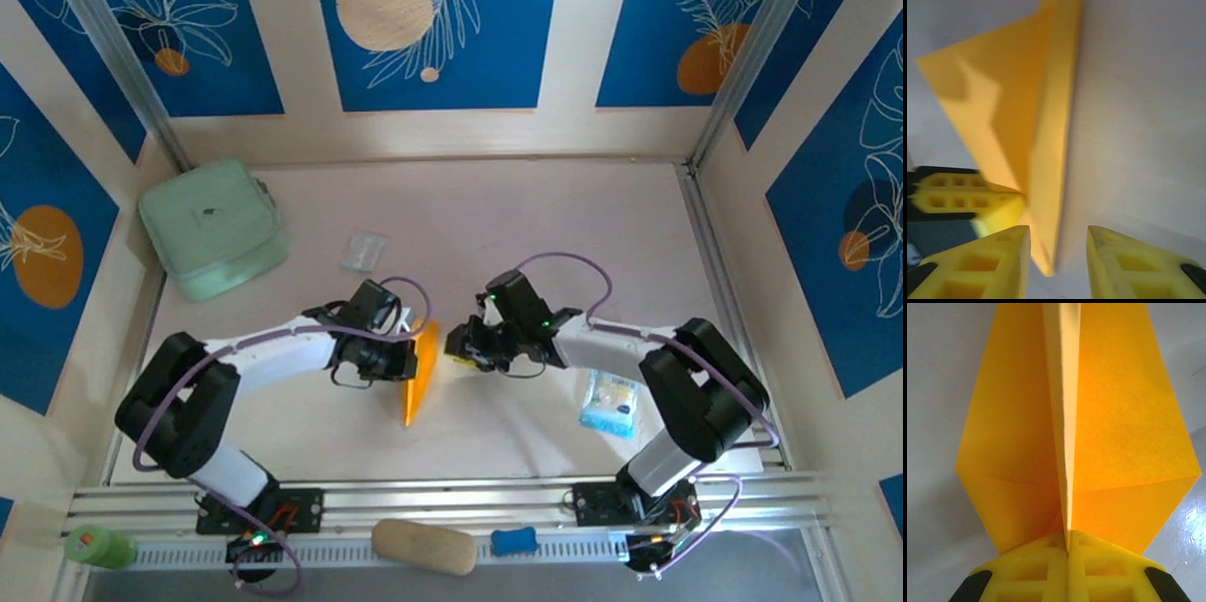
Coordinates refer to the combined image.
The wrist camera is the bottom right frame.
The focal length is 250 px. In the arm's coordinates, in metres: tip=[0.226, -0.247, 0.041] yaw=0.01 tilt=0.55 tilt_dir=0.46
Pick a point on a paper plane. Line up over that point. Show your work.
Paper plane: pixel (1120, 427)
Where the gripper would land: (1041, 515)
Error right in the image ≈ 0.024 m
Error up in the image ≈ 0.043 m
Image right, in the arm's axes = (cos(yaw), sin(yaw)) = (cos(0.01), sin(0.01)) = (1.000, 0.010)
Image up, in the arm's axes = (-sin(yaw), cos(yaw)) = (-0.010, 1.000)
Move = error right × image right + error up × image up = 0.024 × (1.000, 0.010) + 0.043 × (-0.010, 1.000) = (0.024, 0.043) m
Target = tip + move = (0.226, -0.247) + (0.024, 0.043) = (0.250, -0.204) m
Length of the move = √(0.024² + 0.043²) = 0.049 m
Lined up to begin with (within 0.02 m)? 0.049 ≥ 0.02, so no
